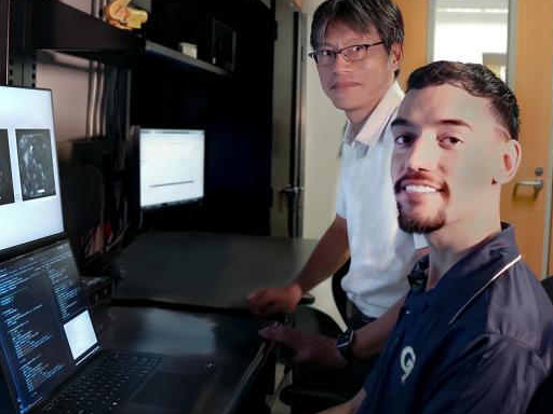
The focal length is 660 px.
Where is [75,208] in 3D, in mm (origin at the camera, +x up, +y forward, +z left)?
(-5, 1894, 583)

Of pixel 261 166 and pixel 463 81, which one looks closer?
pixel 463 81

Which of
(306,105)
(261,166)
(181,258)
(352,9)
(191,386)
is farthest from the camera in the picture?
(306,105)

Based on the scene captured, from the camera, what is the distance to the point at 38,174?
1.23m

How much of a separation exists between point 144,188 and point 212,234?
42cm

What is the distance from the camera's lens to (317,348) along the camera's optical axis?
1390 millimetres

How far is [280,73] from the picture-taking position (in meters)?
2.91

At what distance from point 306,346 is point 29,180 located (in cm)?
64

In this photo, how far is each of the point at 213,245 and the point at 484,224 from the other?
4.76ft

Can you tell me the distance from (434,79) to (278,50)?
2019 millimetres

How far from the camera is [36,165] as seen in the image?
4.01 ft

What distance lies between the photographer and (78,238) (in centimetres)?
192

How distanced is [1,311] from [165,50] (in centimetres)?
88

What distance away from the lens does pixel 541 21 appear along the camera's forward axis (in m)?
3.48

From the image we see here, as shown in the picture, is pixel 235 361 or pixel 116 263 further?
pixel 116 263

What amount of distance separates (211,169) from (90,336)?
1700mm

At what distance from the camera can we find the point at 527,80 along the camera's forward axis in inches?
138

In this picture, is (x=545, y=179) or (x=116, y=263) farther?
(x=545, y=179)

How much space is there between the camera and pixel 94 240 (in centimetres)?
201

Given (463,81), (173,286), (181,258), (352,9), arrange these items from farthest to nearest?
1. (181,258)
2. (173,286)
3. (352,9)
4. (463,81)

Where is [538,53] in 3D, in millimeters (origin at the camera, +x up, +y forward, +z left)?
(809, 3494, -1375)

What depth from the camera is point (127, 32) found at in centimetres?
152

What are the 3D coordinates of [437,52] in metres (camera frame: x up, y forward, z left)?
(0.83, 3.53, -0.86)
